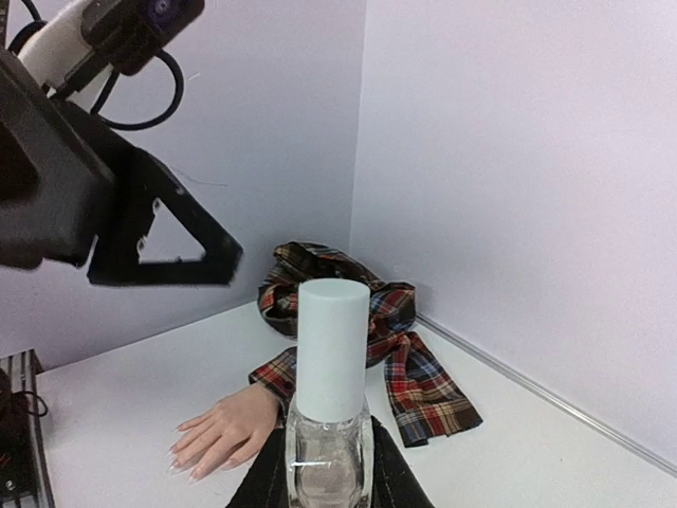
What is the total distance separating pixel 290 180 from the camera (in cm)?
74.4

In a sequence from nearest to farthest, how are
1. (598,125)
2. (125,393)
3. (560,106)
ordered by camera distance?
(598,125) → (560,106) → (125,393)

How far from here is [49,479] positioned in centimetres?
31.4

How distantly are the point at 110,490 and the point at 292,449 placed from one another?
1.461 ft

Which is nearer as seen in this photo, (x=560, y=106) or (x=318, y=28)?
(x=560, y=106)

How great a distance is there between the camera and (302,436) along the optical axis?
0.078 meters

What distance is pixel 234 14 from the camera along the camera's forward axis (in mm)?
521

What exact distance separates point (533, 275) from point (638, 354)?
0.229 meters

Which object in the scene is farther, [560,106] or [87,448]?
[560,106]

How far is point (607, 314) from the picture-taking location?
0.454 metres

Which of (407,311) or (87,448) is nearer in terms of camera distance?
(87,448)

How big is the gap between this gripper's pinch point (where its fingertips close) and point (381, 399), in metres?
0.473

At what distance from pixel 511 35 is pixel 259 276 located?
2.205 ft

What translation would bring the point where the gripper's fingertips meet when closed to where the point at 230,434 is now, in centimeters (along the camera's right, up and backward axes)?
(-13.1, -17.8, -32.2)

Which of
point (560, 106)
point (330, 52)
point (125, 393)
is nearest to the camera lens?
point (560, 106)

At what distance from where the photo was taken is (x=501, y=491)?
376mm

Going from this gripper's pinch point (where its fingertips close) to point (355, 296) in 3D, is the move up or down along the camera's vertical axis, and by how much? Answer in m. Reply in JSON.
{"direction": "up", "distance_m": 0.042}

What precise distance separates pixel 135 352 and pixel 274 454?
23.91 inches

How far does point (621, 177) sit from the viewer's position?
0.400 metres

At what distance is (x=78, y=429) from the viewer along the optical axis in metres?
0.401

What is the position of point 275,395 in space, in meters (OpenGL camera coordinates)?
(-0.077, -0.196, -0.479)

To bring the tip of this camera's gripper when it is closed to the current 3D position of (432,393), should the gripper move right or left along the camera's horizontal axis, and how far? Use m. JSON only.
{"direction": "right", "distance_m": 0.158}

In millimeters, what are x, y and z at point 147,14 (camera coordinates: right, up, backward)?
(-73, 95, -110)

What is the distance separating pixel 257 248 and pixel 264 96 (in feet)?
1.002

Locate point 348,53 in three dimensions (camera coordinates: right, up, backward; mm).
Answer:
(38, 439, -714)

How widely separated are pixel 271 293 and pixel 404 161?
362 mm

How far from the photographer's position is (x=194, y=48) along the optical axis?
1.656 feet
